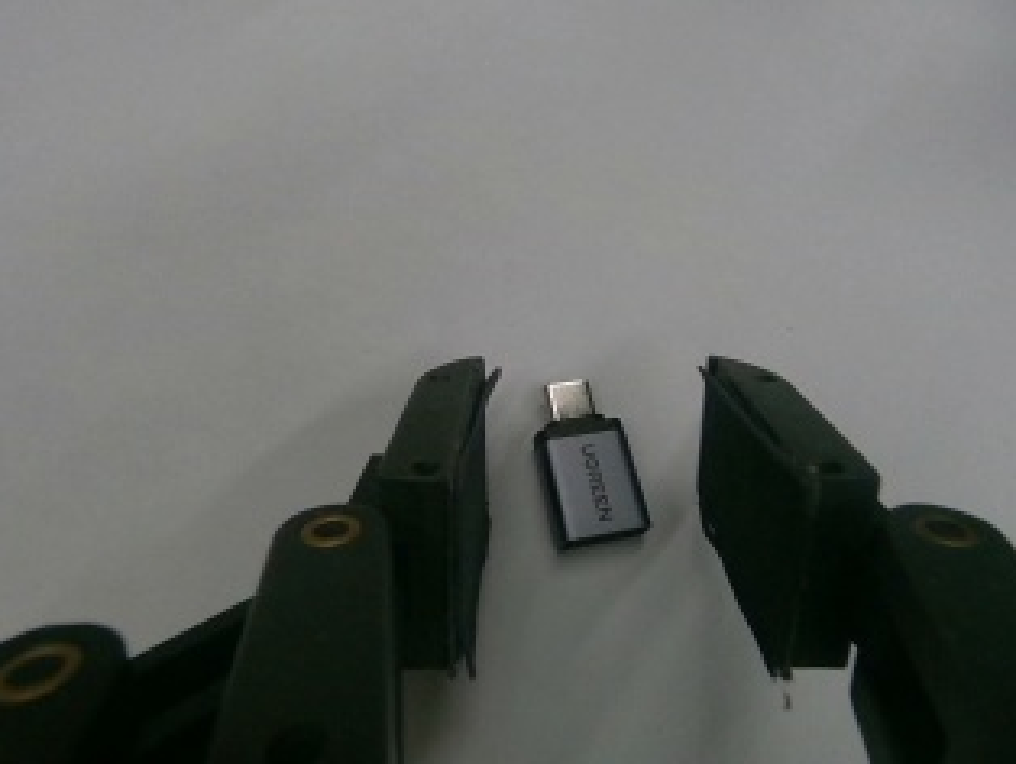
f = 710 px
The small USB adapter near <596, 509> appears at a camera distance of 107 mm.
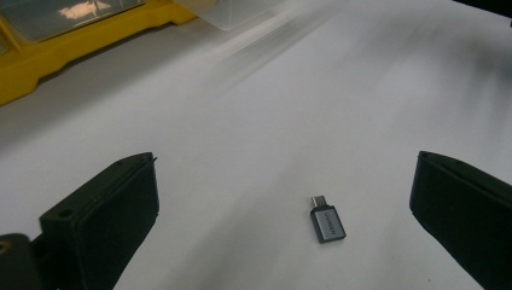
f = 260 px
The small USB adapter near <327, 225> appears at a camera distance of 145 mm.
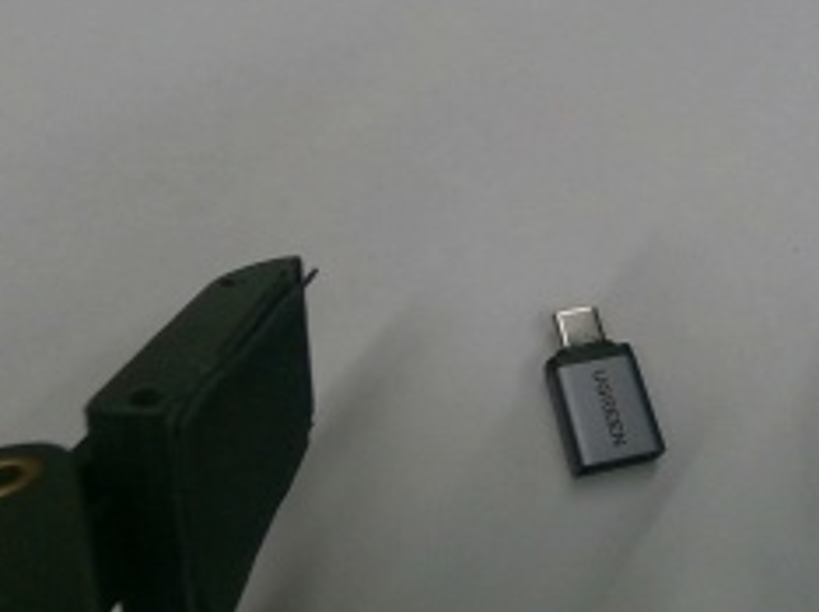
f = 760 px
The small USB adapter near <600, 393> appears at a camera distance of 119 mm.
